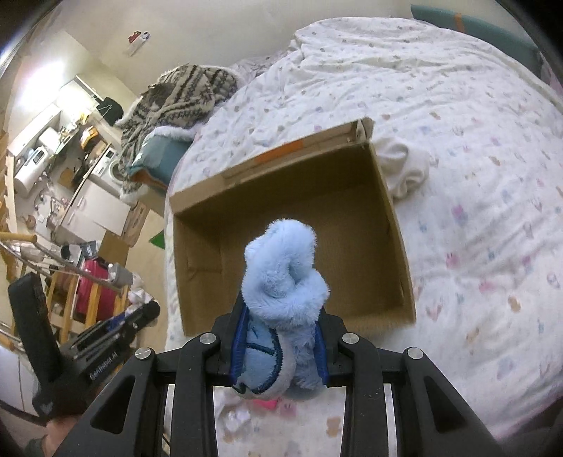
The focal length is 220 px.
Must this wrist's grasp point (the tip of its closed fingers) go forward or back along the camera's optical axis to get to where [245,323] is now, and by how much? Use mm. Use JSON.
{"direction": "back", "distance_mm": 34}

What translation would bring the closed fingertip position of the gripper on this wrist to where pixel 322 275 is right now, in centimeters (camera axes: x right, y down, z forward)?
(5.9, 0.7, 16.6)

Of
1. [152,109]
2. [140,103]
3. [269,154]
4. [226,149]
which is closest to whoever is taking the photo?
[269,154]

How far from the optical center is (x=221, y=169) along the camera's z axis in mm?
557

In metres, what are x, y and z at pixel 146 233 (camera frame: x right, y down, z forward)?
(-1.300, -0.101, 1.830)

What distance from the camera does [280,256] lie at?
8.8 centimetres

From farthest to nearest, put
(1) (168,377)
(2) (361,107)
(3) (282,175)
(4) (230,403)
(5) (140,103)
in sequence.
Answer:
(5) (140,103) > (2) (361,107) > (4) (230,403) > (3) (282,175) > (1) (168,377)

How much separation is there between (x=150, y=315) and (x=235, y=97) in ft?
2.943

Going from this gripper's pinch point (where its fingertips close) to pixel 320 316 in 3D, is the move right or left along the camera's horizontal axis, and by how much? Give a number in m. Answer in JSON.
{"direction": "right", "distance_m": 0.018}

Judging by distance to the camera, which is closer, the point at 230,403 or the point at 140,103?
the point at 230,403

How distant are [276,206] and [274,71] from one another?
0.832 metres

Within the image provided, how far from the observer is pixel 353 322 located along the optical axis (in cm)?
22.4

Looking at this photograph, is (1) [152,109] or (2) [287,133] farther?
(1) [152,109]

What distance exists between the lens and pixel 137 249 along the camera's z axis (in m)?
1.824

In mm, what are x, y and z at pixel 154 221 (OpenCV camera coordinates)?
(-1213, -215, 1841)

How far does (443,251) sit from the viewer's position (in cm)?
23.6

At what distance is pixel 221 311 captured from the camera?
0.343 m

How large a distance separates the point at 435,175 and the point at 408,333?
9.62 inches

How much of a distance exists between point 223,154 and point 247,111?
256 mm

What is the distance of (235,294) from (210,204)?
0.157 metres

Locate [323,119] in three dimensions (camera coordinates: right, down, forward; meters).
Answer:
(0.113, -0.319, 0.483)

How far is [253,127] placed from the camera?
62.4 centimetres

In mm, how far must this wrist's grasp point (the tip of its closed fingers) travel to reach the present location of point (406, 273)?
118

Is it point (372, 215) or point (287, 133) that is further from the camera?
point (287, 133)

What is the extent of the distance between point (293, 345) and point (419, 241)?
0.255 metres

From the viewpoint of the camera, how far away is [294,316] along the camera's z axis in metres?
0.087

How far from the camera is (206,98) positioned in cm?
70.5
